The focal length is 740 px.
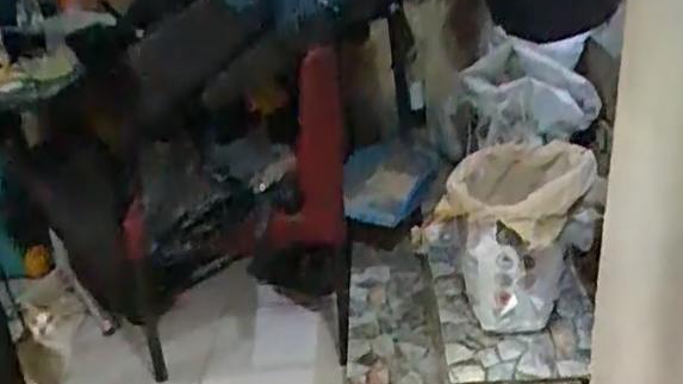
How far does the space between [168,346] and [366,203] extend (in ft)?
2.501

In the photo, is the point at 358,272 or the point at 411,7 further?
the point at 358,272

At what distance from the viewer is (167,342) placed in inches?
89.41

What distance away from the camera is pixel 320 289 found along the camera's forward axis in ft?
6.954

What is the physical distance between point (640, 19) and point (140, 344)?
1.738 m

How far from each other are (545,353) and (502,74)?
0.754 m

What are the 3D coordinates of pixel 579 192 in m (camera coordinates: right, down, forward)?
(0.414, 0.001, 1.293)

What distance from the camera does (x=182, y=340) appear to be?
7.368 feet

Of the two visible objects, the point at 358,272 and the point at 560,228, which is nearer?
the point at 560,228

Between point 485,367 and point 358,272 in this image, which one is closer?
point 485,367

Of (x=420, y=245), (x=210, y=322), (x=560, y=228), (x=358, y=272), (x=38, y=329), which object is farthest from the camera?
(x=210, y=322)

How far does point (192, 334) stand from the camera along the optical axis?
2.225 m

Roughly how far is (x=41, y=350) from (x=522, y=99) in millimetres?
1215

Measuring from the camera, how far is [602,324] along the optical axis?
4.092ft

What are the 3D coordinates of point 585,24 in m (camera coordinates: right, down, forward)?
(0.549, -0.376, 1.674)

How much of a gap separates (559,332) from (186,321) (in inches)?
46.51

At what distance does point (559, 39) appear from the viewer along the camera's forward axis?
1668 millimetres

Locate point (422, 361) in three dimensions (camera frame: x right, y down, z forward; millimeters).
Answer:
(173, 364, 1591)

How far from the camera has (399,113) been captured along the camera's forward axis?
1.998 m

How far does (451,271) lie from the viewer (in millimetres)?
1581

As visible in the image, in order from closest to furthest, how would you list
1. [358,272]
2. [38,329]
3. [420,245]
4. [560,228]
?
[560,228], [420,245], [38,329], [358,272]

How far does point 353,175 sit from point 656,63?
4.312 ft

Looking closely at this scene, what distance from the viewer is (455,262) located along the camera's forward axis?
1.567 m
